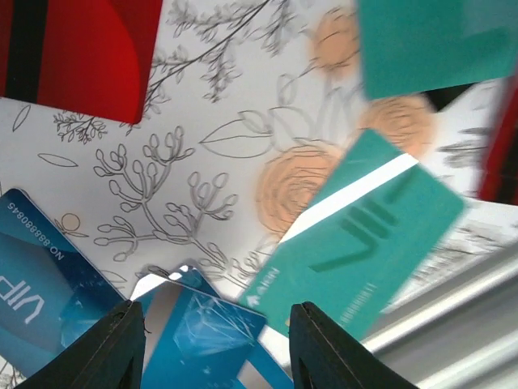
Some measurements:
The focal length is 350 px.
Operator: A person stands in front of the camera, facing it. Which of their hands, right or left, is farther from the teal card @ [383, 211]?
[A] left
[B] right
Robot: B
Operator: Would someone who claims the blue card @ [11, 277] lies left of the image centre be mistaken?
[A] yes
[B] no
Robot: B
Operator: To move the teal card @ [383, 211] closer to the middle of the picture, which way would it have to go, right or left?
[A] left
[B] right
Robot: A
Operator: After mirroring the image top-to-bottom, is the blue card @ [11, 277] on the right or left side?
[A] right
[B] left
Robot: B
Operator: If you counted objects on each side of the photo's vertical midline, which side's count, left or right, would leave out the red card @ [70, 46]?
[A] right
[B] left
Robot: A
